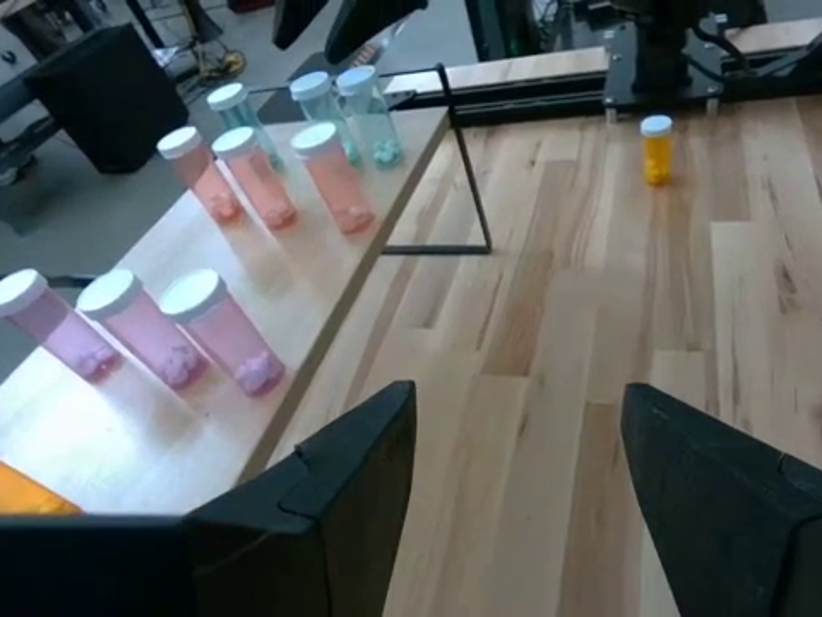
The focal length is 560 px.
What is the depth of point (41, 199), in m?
3.000
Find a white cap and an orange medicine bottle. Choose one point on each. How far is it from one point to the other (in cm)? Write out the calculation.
White cap: pixel (17, 290), depth ≈ 25.9 cm
Orange medicine bottle: pixel (656, 127), depth ≈ 49.5 cm
Gap in the image plane ≈ 40.7 cm
Depth gap = 49.5 − 25.9 = 23.6 cm
Distance = √(gap in the image plane² + depth gap²) = √(40.7² + 23.6²) = 47.0 cm
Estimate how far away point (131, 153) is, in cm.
297.8
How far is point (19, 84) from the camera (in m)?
2.809
